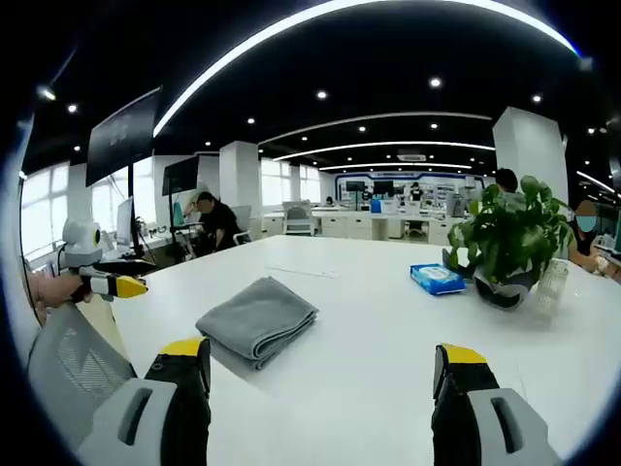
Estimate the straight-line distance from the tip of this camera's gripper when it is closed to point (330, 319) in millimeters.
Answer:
287

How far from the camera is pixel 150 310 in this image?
1.279 feet

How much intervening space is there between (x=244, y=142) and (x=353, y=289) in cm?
437.8

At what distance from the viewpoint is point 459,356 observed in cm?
7.2

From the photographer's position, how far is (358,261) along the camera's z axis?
79.4cm

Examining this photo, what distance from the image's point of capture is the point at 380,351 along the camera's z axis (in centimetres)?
29.0

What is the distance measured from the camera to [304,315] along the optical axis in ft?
1.183

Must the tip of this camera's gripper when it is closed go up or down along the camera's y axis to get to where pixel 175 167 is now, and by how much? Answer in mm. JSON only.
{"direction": "up", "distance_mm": 873}

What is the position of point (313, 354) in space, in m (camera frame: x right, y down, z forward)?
(-0.008, 0.173, 0.296)

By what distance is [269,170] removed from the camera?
530.3cm

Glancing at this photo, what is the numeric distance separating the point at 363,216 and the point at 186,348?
9.464 feet

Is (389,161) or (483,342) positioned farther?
(389,161)

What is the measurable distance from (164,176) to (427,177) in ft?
20.566

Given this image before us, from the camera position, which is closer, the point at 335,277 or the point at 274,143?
the point at 335,277

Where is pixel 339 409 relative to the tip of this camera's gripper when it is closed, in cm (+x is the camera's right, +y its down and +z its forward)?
(1.3, 13.9, 6.1)

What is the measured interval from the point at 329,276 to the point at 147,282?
0.702 m

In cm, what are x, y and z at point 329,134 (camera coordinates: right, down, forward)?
(25.6, -275.3, 445.6)

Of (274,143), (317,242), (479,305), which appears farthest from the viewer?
(274,143)

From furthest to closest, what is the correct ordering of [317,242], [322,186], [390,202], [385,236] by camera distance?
[322,186] → [385,236] → [390,202] → [317,242]

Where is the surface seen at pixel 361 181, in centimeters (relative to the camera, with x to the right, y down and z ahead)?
(122.4, -190.4, 559.6)

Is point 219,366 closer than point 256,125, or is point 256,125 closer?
point 219,366

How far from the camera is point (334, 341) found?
1.082 ft

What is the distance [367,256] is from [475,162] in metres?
6.441

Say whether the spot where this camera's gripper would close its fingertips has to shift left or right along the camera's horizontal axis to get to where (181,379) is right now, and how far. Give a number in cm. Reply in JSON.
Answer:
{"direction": "left", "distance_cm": 6.9}

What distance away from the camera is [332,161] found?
5918 millimetres

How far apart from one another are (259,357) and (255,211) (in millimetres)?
4449

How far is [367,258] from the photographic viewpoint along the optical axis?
82.5cm
